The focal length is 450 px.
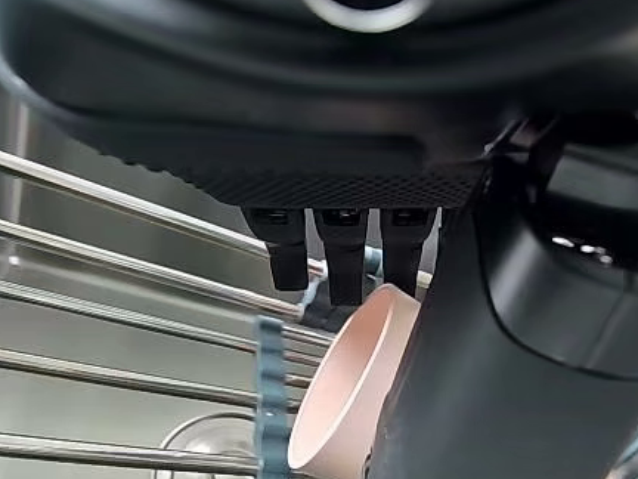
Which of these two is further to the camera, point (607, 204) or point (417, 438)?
point (417, 438)

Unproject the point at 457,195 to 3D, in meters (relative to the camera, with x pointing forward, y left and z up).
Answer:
(0.087, -0.027, 0.009)

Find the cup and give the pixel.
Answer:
(349, 408)

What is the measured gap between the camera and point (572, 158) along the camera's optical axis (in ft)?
0.17

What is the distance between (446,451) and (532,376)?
22 millimetres

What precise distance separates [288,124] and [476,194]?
28mm

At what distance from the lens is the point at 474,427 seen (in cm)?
6.6

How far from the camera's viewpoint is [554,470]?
6.4 cm

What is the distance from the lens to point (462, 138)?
0.06 m

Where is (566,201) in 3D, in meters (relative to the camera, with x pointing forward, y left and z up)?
(0.054, -0.032, 0.005)

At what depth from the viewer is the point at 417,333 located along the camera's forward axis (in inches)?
2.90

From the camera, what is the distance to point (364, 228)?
0.498ft

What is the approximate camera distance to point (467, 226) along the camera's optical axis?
63 millimetres

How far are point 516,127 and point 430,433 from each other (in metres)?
0.05

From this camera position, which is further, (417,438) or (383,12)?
(417,438)

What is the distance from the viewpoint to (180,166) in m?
0.07

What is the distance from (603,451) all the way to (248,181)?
7.6 cm

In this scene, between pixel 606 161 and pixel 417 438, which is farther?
pixel 417 438
